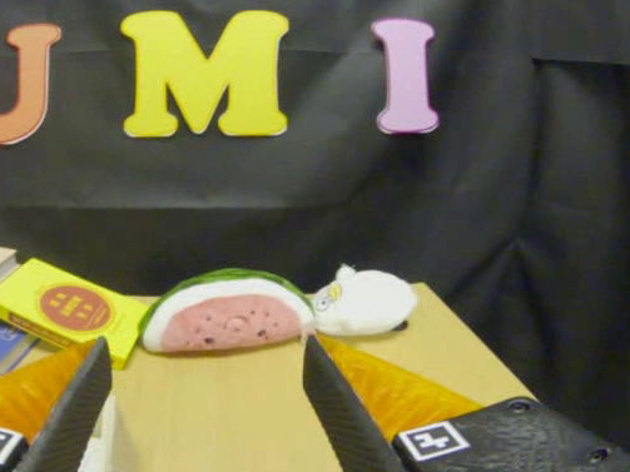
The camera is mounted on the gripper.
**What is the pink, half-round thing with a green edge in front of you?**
A watermelon-slice plush

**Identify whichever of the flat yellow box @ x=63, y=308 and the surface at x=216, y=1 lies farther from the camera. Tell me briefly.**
The surface at x=216, y=1, by depth.

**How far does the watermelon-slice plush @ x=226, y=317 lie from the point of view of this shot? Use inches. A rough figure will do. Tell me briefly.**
About 25 in from the camera.

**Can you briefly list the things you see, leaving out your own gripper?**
Colourful letters, black backdrop, yellow box, blue book, two plush toys, wooden tabletop

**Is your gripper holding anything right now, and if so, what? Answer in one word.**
Nothing

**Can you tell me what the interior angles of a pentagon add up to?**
The interior angles of a pentagon add up to 540 degrees.

